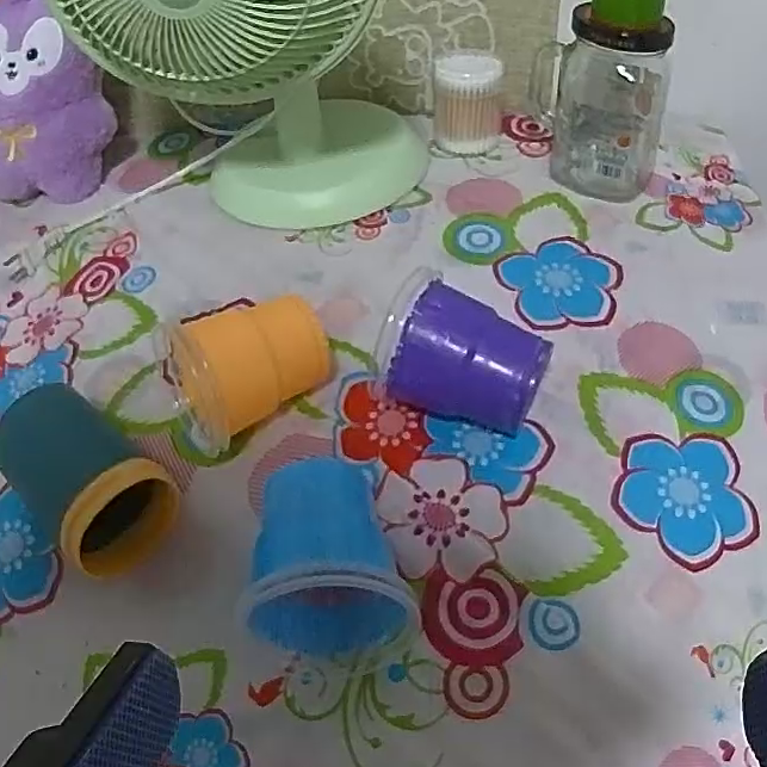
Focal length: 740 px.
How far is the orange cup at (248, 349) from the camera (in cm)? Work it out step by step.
Real size ≈ 6.0 cm
Opposite edges: (235, 308), (270, 415)
Apparent size = √((270 - 235)² + (415 - 308)²) = 113 px
Depth = focal length × real size / apparent size = 740 × 6.0 / 113 = 39.3 cm
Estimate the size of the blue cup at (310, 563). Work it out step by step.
Real size ≈ 9.0 cm
Opposite edges: (278, 470), (342, 654)
Apparent size = √((342 - 278)² + (654 - 470)²) = 195 px
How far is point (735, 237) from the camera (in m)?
0.515
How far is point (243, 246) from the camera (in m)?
0.504
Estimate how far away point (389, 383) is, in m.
0.378
